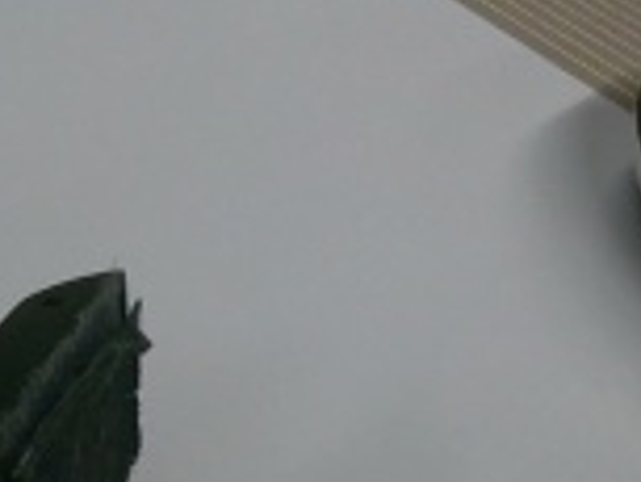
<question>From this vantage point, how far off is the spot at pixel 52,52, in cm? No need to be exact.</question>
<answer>30 centimeters</answer>
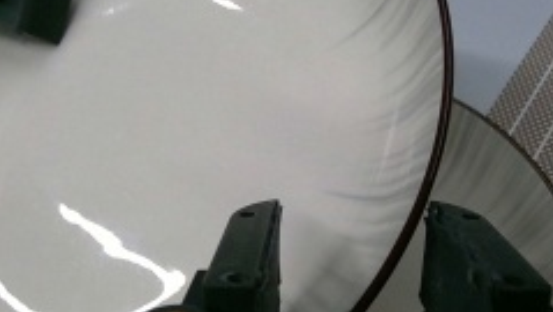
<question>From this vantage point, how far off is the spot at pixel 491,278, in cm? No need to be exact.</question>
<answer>7 centimeters</answer>
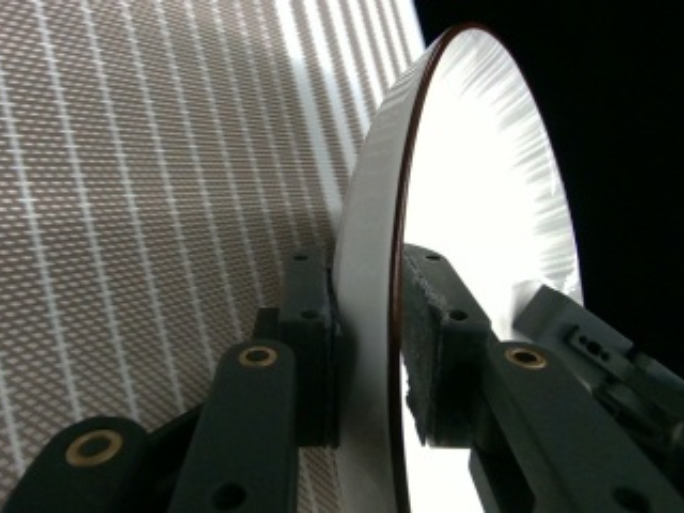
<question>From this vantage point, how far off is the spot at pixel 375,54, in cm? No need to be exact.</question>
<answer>27 centimeters</answer>
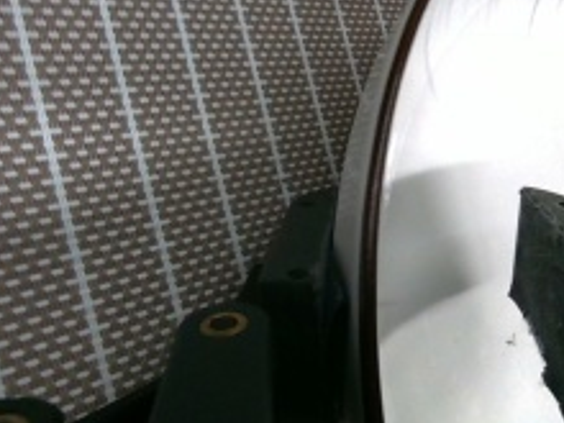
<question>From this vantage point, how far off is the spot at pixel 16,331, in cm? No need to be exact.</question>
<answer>9 centimeters</answer>
